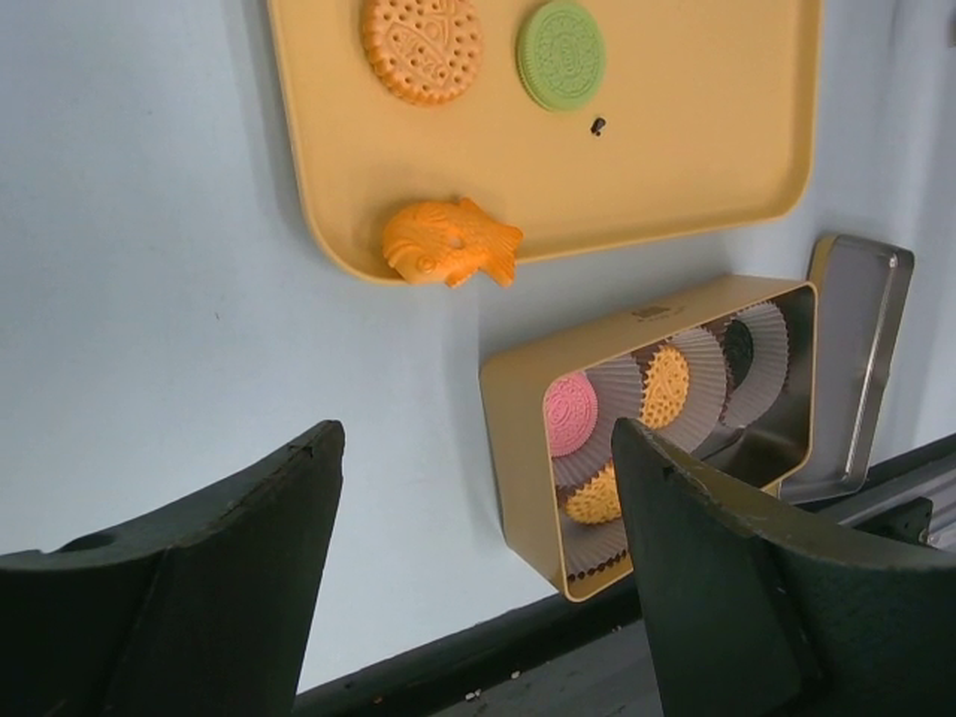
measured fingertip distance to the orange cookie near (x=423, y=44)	156 millimetres.
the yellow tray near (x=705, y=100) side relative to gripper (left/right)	Right.
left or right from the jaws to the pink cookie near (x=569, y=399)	Right.
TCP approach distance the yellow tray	226 millimetres.
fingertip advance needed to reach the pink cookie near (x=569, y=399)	86 millimetres.
